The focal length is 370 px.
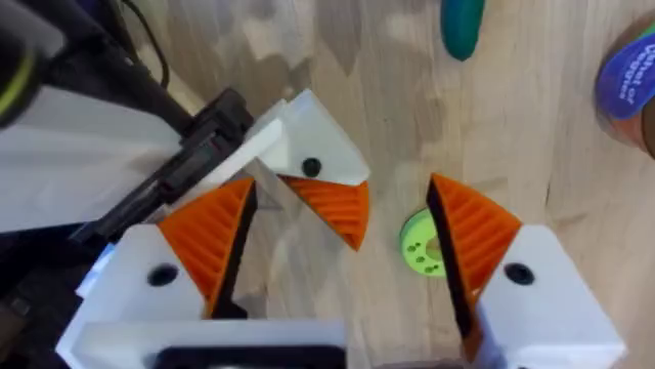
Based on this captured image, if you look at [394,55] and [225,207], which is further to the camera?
[394,55]

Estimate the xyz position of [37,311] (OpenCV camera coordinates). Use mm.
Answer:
(-1423, 638, 1804)

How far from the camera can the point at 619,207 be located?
1.333 feet

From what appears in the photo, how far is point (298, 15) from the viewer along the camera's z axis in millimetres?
322

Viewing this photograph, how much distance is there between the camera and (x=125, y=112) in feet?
0.489

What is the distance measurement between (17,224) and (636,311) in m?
0.627

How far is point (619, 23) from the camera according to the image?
320 millimetres

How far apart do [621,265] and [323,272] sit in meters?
0.354

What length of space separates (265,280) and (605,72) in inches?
16.21

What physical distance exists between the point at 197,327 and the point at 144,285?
0.102 ft

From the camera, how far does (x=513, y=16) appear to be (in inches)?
12.58

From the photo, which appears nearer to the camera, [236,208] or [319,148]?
[236,208]

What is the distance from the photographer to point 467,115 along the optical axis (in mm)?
361

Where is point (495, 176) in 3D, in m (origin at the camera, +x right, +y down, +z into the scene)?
(0.171, -0.002, 0.391)

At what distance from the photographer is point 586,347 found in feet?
0.313

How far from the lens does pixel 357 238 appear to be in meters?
0.230

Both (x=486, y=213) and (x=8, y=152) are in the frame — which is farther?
(x=486, y=213)

